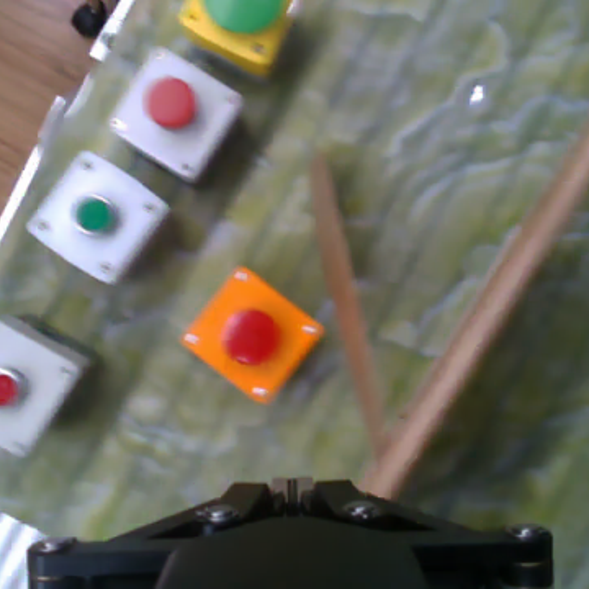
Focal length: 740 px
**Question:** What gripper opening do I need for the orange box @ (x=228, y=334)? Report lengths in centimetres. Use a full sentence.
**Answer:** The width of the orange box @ (x=228, y=334) is 7.9 cm.

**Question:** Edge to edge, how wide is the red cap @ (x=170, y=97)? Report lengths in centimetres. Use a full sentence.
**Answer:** The real width of the red cap @ (x=170, y=97) is roughly 3.3 cm.

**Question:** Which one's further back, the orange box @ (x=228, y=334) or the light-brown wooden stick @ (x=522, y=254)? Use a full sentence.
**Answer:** Of the orange box @ (x=228, y=334) and the light-brown wooden stick @ (x=522, y=254), the more distant from the viewpoint is the orange box.

